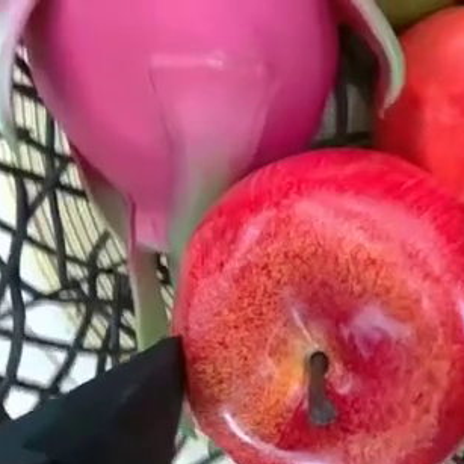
- Vertical direction only, in the image: which way is the dragon fruit at pixel 174,91 from the red apple, up or down?
- up
- The camera is staying still. Which way should the red apple move so it's centred from side to side in the photo?
- left
- Is the red apple too broad to fit between fingers with a 5 inches opening?
- nope
- In relation to the red apple, is the dragon fruit at pixel 174,91 right or left in the image?
- left
